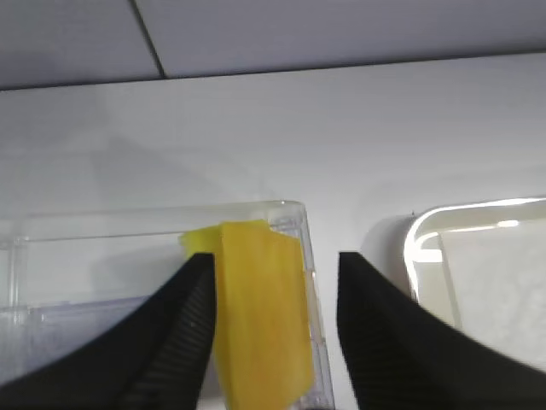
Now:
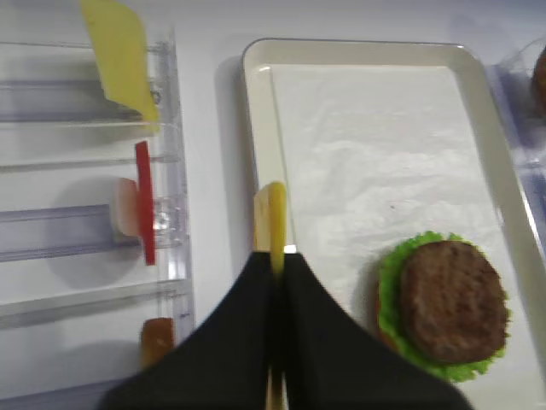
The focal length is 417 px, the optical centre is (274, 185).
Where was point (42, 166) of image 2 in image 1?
out of view
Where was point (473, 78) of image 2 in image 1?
out of view
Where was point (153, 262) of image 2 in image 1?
out of view
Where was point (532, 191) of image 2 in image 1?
out of view
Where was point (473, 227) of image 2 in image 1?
out of view
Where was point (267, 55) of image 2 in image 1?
[440, 221]
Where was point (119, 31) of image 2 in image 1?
[244, 283]
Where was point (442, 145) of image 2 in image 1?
out of view
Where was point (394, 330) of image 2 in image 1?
out of view
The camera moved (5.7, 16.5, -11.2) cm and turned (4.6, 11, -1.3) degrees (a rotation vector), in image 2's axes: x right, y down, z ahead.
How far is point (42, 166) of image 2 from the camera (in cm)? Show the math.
Same point in image 1: out of view, so can't triangulate
Estimated depth ≈ 31.9 cm
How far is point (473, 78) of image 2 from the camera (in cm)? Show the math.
Same point in image 1: out of view, so can't triangulate
Estimated depth ≈ 43.4 cm
